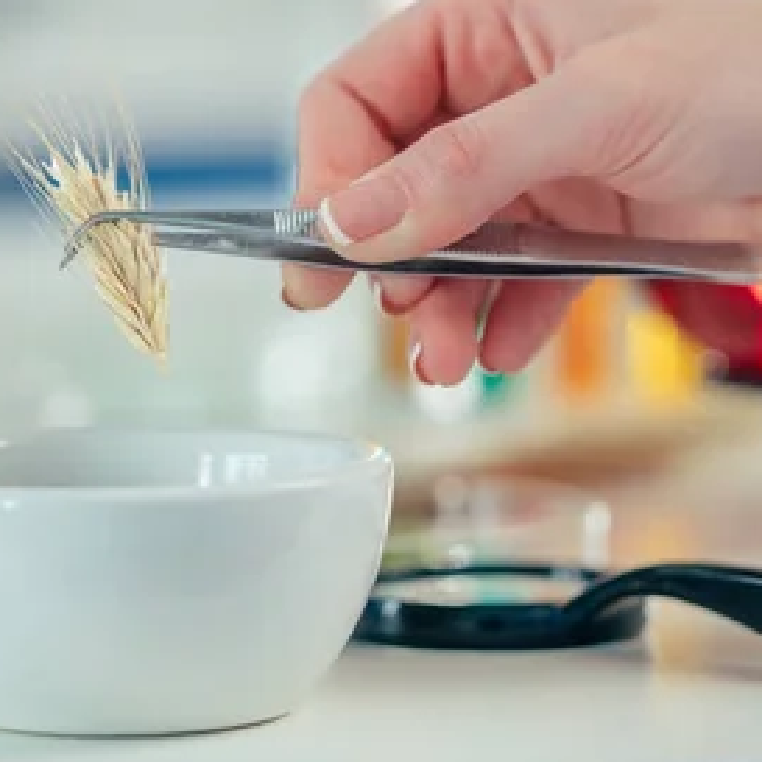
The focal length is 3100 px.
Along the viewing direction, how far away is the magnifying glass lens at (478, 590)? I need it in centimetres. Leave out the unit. 71.9
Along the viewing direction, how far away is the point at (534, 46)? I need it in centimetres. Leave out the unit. 79.0
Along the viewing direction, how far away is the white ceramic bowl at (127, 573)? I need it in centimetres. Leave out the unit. 59.5
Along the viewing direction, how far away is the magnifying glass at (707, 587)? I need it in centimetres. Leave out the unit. 66.6
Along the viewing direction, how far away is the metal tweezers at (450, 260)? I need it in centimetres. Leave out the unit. 71.1
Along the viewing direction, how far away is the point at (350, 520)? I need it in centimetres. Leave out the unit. 61.5
